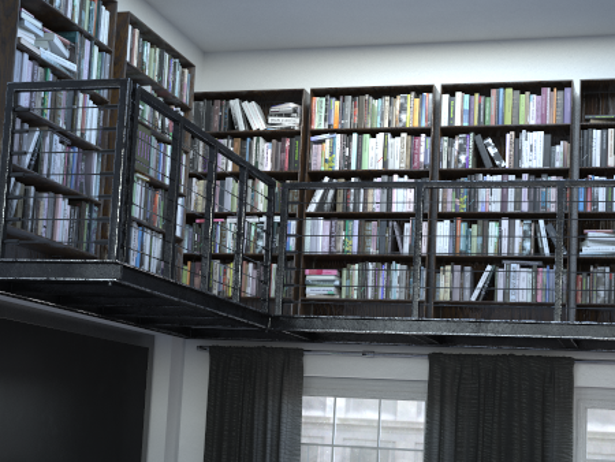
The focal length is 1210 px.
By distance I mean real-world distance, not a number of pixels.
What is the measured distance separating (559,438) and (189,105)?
317 centimetres

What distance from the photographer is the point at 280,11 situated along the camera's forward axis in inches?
314

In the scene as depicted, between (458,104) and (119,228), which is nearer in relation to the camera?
(119,228)

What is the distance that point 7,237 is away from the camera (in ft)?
19.7

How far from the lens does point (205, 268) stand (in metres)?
6.42

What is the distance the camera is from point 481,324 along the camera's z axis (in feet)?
23.2

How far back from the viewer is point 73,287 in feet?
19.9

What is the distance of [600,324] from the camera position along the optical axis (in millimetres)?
6856

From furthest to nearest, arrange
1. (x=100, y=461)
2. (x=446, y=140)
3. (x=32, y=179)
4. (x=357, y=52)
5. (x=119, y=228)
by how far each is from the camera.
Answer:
(x=357, y=52)
(x=446, y=140)
(x=100, y=461)
(x=32, y=179)
(x=119, y=228)

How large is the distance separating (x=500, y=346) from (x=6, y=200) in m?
3.61

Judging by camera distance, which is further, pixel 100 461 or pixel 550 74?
pixel 550 74

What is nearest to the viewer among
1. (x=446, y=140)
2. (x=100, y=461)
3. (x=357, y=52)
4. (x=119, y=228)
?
(x=119, y=228)

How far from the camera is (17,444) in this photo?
654cm

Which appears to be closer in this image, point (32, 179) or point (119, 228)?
point (119, 228)

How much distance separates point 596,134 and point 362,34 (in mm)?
1732

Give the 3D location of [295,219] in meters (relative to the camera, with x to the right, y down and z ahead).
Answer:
(-0.07, -0.07, 7.51)

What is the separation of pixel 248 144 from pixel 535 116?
196cm

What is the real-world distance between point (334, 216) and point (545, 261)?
4.76ft

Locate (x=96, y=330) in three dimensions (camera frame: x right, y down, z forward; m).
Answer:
(-1.31, 0.61, 7.46)

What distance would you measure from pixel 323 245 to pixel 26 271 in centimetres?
300

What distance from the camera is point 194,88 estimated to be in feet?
28.6

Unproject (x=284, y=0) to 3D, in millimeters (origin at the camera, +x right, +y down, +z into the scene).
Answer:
(-144, -1460, 7757)

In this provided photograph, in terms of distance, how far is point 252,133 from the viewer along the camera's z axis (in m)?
8.43
